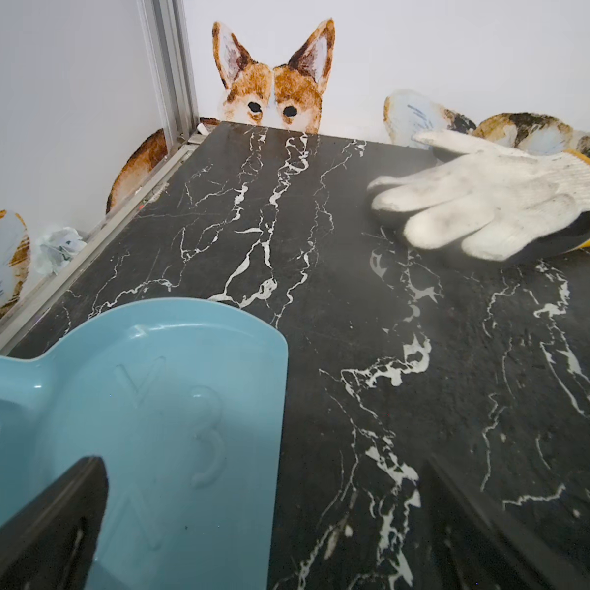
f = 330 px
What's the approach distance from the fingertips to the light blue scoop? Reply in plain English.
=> Projected onto the approach axis, the distance from the fingertips to the light blue scoop comes to 0.084m.
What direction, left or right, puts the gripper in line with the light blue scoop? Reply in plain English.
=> The lateral correction needed for the light blue scoop is to the left.
